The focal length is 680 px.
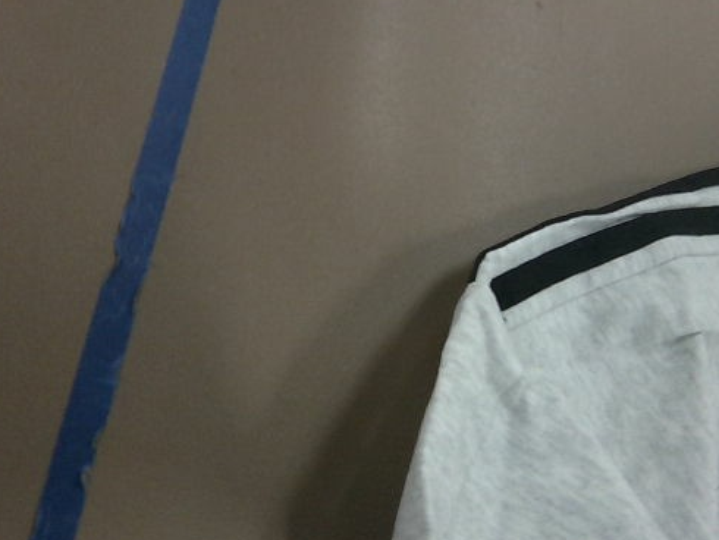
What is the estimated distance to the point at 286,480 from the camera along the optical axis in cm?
18.9

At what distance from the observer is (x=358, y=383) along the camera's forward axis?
20.3 cm

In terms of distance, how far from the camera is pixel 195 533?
0.582 feet

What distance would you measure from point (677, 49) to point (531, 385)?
179 millimetres

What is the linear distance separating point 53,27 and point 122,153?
4.0 centimetres

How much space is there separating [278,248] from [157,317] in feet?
0.130

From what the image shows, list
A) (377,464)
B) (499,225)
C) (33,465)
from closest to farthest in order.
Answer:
(33,465) → (377,464) → (499,225)

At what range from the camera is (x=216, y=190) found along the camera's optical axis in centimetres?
19.8

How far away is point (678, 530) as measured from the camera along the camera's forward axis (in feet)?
0.759

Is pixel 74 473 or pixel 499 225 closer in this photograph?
pixel 74 473

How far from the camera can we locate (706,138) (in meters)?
0.291

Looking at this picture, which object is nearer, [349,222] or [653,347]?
[349,222]

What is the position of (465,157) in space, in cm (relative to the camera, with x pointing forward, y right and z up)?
(23.7, 3.7, 3.9)

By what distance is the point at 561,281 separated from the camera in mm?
234

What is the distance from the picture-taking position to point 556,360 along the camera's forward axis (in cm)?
22.8

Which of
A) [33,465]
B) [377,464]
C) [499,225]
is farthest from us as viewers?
[499,225]

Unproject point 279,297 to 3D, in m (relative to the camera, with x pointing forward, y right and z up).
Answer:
(0.199, -0.023, -0.008)

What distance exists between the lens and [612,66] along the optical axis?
276 millimetres

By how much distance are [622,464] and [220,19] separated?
0.640 feet

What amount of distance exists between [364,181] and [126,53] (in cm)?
7.9

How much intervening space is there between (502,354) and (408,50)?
109mm

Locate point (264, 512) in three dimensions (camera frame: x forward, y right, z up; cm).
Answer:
(18.5, -2.5, -6.5)

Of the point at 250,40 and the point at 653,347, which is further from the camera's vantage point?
the point at 653,347
